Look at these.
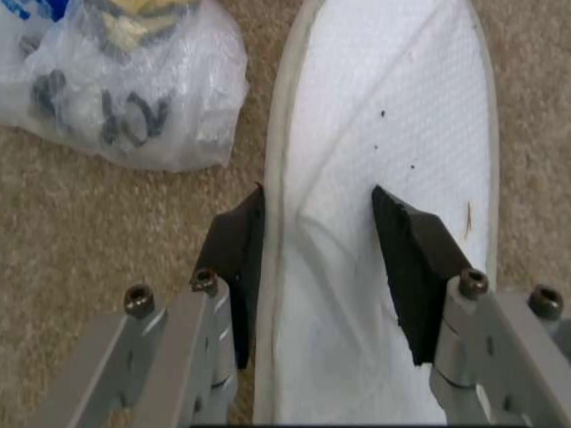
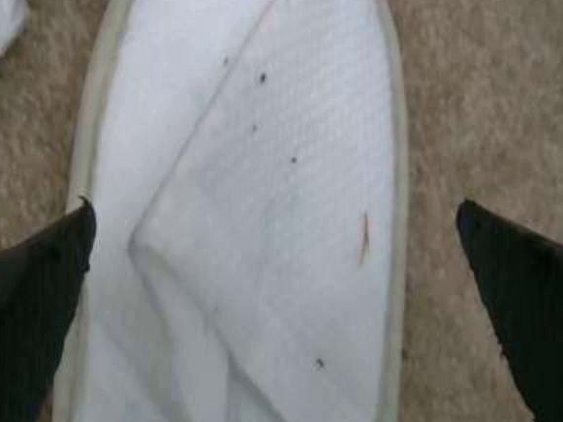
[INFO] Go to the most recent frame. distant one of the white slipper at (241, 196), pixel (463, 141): pixel (463, 141)
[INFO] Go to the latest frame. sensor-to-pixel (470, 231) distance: 12.3 centimeters
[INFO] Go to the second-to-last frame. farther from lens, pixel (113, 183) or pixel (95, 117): pixel (113, 183)
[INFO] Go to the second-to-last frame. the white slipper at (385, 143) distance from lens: 15.0 centimeters
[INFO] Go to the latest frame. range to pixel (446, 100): 19.7 centimeters
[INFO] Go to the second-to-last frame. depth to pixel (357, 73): 15.5 centimeters
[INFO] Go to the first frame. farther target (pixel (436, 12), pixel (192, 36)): pixel (436, 12)
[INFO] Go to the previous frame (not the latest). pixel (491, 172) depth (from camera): 15.0 centimeters
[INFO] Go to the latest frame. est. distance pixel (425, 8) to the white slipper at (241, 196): 11.2 centimeters
